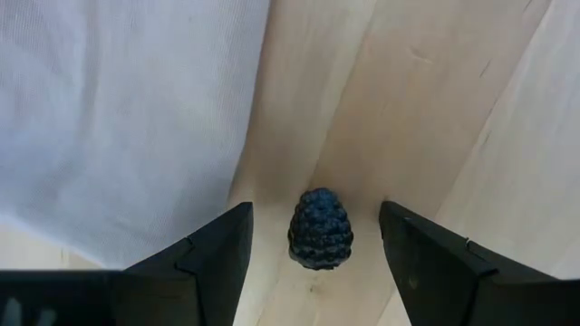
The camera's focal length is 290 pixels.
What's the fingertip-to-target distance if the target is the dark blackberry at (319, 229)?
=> About 1.4 cm
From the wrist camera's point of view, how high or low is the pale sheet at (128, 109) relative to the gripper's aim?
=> 4.1 cm up
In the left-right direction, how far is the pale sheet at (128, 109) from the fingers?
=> 6.3 cm to the left
